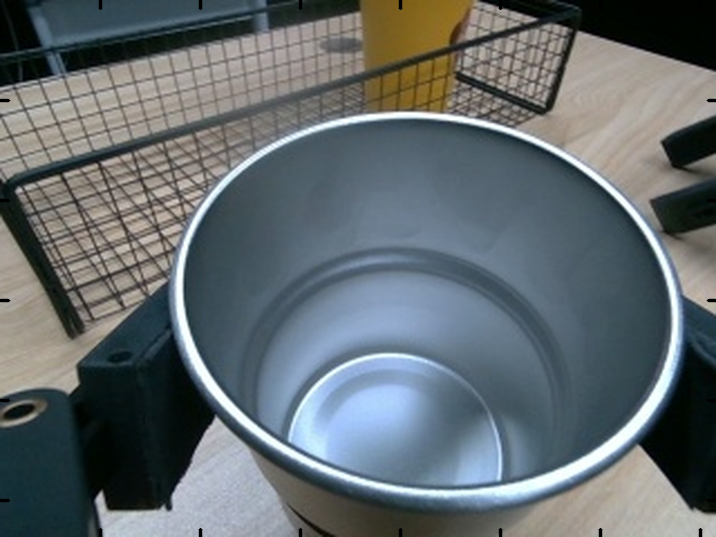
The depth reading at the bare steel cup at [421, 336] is 13.5 cm.
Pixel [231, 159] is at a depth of 32.9 cm.
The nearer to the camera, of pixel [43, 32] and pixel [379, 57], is pixel [379, 57].
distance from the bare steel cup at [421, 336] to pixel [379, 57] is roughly 24.5 cm
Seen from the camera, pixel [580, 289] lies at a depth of 8.6 cm.
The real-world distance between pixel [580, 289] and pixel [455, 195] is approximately 2.9 cm.
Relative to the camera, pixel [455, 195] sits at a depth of 9.6 cm.
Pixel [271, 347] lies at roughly 10.3 cm from the camera.
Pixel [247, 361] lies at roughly 9.2 cm from the camera.
